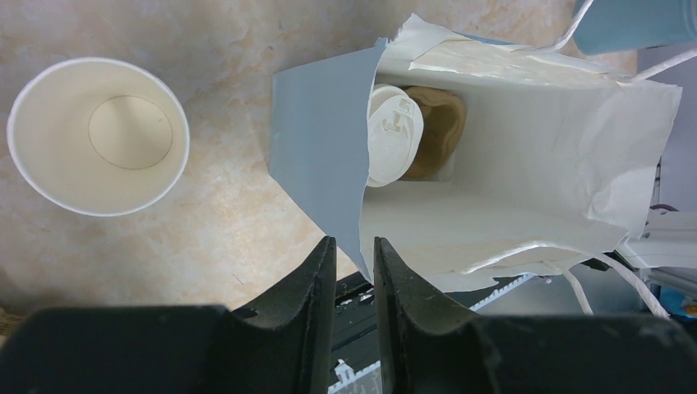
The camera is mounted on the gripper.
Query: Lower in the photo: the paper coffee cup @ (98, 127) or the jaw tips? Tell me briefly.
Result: The jaw tips are lower in the photo.
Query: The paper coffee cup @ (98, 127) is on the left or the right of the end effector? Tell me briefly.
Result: Left.
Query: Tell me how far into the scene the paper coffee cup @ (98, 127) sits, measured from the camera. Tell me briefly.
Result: About 11.2 inches.
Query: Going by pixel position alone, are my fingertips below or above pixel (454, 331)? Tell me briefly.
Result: In the image, the fingertips are above pixel (454, 331).
